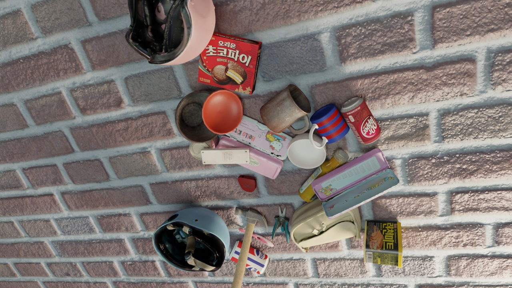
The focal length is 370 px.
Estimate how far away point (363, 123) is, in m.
0.906
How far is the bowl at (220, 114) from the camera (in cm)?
100.5
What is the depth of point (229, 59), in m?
0.948
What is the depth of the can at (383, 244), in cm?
106.6
